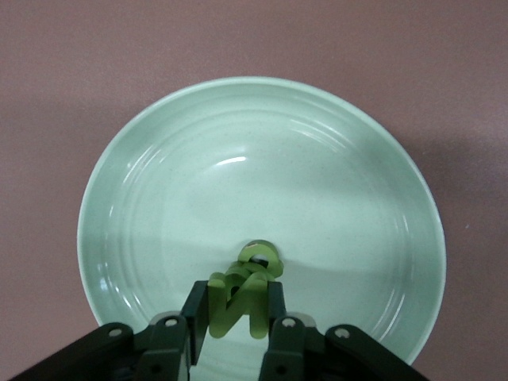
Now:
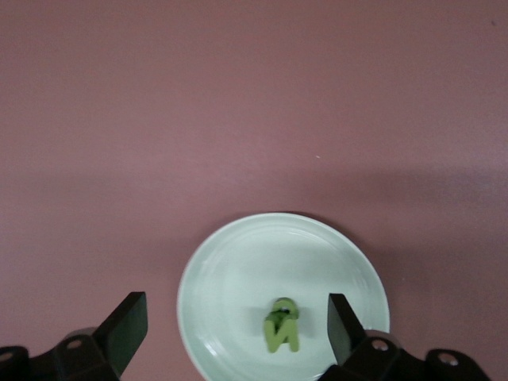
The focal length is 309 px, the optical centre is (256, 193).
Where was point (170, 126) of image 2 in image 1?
out of view
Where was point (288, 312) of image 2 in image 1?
[265, 264]
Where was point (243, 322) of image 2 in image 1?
[189, 273]
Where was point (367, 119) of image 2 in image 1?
out of view
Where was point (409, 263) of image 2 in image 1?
[485, 204]
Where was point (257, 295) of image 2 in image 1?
[217, 232]
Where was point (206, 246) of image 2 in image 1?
[132, 132]
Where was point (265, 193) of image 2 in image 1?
[252, 52]
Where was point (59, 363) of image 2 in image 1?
on the gripper
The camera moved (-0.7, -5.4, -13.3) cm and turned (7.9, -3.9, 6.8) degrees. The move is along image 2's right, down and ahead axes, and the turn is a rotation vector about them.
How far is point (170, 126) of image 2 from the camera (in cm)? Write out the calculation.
Match in image 1: out of view, so can't triangulate
Depth by eye: about 32.6 cm
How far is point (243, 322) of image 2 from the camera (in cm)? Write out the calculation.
Match in image 1: (189, 273)
Lens distortion: small
Without the rotation = (189, 273) rotated by (-7.9, 3.9, -6.8) degrees = (221, 326)
Disparity in x = 221 - 243 = -22 px
Pixels from centre = 221 - 256 = -35 px
Depth = (focal length * move right - pixels from centre * move ahead) / disparity = (309 * (-0.7) - (-35) * (-13.3)) / (-22) = (-216.3 - 465.5) / (-22) = -681.8 / (-22) = 31.0 cm
